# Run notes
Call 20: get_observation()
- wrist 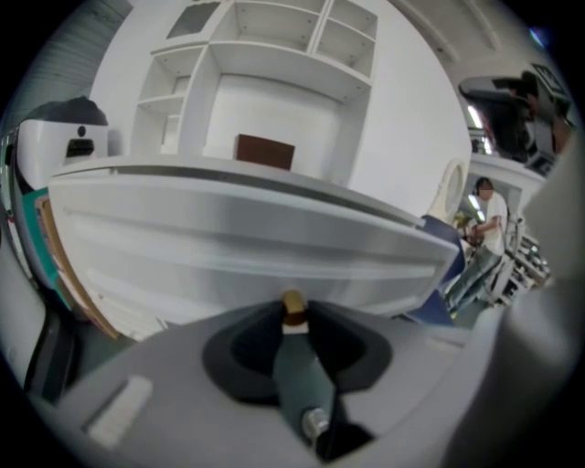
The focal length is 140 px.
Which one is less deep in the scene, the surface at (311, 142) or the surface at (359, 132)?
the surface at (359, 132)
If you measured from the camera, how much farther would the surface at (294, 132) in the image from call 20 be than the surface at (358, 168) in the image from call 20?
3.7 in
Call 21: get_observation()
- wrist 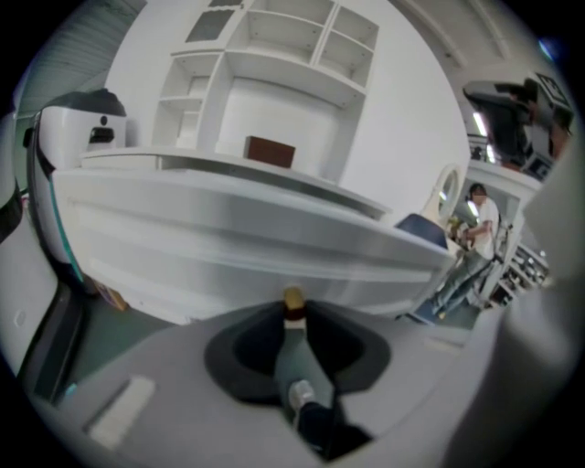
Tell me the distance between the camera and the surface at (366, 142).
28.7 in
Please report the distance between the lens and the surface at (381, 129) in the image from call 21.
27.1 in
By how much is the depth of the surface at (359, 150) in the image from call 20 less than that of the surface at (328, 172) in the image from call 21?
10.9 in
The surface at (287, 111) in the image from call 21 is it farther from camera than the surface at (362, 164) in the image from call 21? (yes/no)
no
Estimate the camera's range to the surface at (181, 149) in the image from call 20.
14.8 in
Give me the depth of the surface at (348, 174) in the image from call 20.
20.6 in
